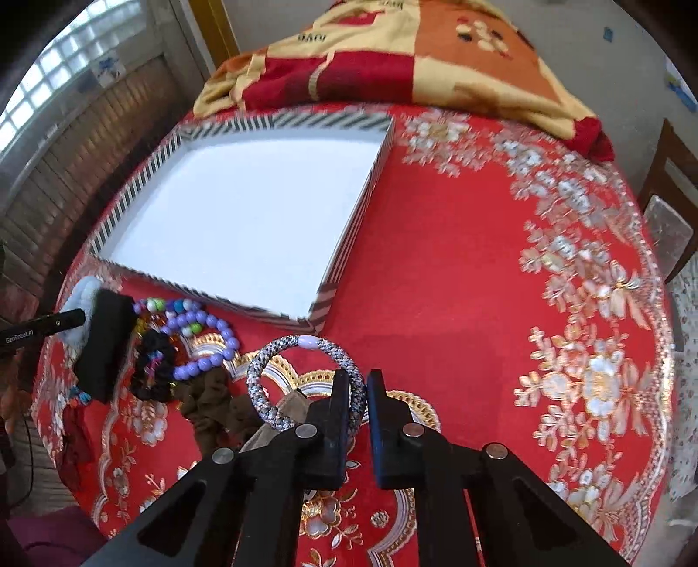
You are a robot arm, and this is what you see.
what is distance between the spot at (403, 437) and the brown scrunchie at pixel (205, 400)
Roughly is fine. 13 centimetres
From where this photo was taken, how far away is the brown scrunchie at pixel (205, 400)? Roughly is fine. 14 centimetres
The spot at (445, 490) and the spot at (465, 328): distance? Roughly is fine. 13 centimetres
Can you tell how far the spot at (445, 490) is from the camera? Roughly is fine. 5 centimetres
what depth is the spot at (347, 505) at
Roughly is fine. 13 centimetres
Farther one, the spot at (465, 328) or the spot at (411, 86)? The spot at (411, 86)
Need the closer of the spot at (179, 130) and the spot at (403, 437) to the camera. The spot at (403, 437)
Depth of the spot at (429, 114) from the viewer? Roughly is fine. 28 centimetres
